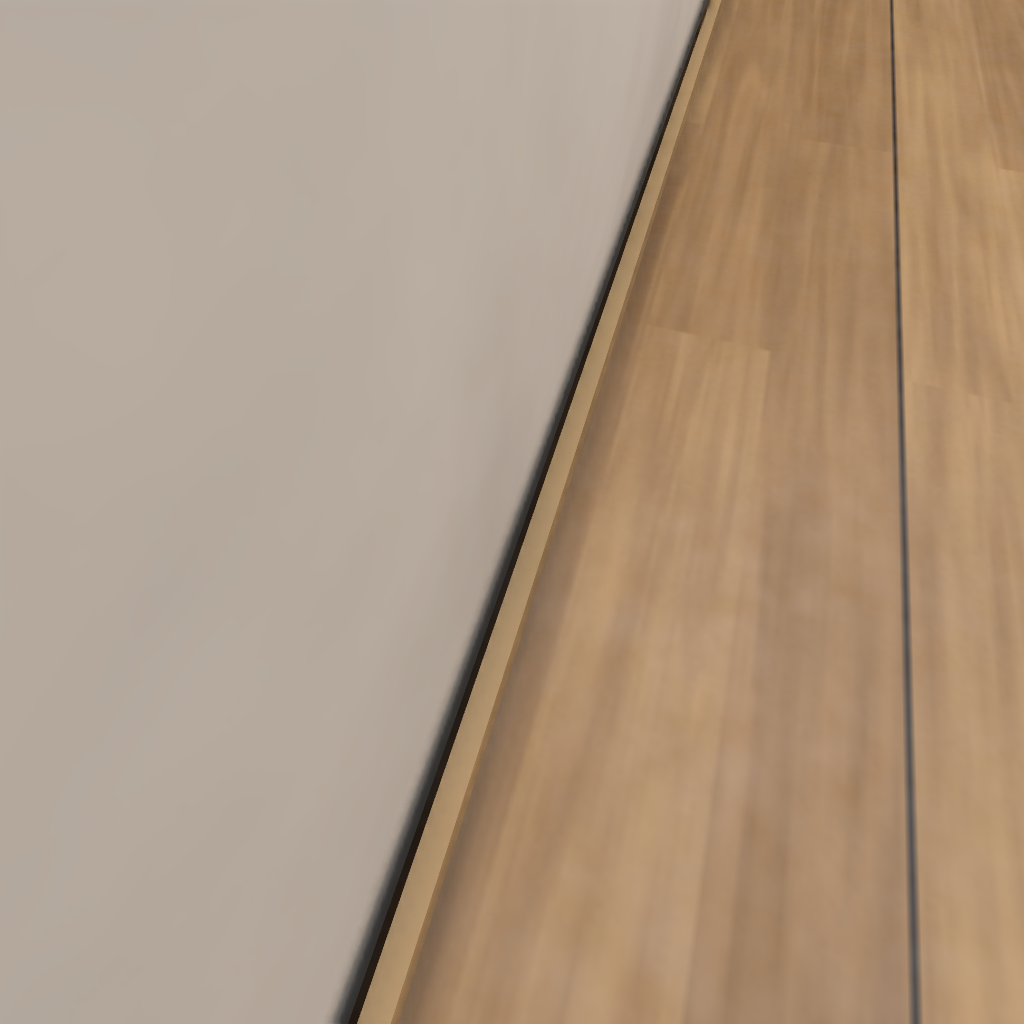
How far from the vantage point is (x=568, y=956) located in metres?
0.37

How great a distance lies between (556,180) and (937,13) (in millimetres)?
1495

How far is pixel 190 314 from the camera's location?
7.4 centimetres

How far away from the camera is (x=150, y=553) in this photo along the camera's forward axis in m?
0.08

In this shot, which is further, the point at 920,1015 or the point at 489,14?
the point at 920,1015

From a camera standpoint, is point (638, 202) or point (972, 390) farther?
point (638, 202)

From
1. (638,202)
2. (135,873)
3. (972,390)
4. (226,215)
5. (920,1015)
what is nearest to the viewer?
(226,215)

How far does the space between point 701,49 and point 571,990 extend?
1.30 m

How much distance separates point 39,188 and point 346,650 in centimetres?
13.9

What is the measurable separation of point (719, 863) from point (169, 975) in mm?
412

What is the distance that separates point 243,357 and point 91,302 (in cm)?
2.6

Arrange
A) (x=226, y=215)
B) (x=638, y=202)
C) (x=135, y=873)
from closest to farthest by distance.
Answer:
(x=226, y=215)
(x=135, y=873)
(x=638, y=202)

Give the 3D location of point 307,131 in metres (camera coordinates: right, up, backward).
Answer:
(-0.036, 0.067, -0.086)

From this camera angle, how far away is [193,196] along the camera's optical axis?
0.07 metres

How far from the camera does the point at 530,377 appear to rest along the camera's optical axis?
0.34m

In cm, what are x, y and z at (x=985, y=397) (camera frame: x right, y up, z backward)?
(58.1, 14.0, -59.3)

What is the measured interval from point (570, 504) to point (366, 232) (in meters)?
0.44

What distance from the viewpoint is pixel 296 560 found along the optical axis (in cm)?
12.0

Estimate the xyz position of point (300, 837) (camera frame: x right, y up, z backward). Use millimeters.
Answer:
(-75, -115, -172)

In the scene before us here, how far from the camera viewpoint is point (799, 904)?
0.38 metres

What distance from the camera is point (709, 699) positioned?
448 mm

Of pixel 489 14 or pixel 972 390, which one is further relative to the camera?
pixel 972 390

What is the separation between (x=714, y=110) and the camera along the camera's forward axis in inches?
35.11
